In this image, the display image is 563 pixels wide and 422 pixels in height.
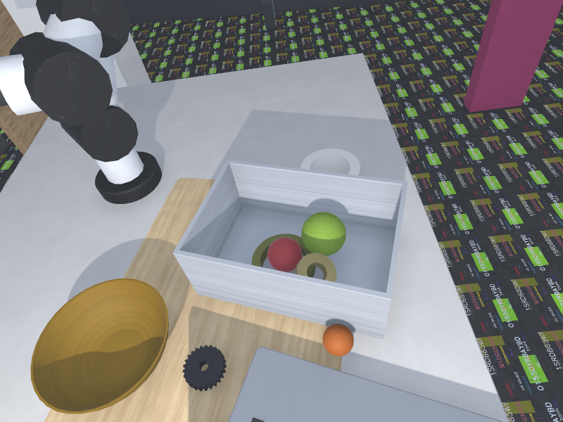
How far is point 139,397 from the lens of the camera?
0.524m

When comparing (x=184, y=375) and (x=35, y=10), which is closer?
(x=184, y=375)

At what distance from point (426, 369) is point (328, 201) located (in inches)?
11.49

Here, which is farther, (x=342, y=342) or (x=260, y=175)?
(x=260, y=175)

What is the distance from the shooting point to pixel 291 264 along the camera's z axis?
0.589 meters

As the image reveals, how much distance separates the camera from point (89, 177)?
860mm

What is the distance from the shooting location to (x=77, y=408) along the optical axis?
479mm

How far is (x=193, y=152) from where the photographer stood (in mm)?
871

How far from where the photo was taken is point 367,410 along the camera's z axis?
46.7 cm

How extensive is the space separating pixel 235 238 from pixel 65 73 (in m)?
0.361

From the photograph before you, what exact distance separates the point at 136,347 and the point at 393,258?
401mm

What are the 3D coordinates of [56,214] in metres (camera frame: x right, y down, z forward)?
(-0.474, 0.008, 0.791)

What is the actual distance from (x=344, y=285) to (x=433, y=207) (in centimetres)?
149.6

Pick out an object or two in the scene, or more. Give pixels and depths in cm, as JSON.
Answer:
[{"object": "gear", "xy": [207, 375], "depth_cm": 51.9}, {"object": "ball", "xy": [284, 254], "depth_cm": 58.5}, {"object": "bowl", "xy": [100, 347], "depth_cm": 57.7}]

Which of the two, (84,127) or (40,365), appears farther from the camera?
(84,127)

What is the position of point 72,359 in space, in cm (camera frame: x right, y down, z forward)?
(-30.9, 21.9, 55.4)

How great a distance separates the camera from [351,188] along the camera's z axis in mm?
602

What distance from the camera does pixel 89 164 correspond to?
2.930 feet
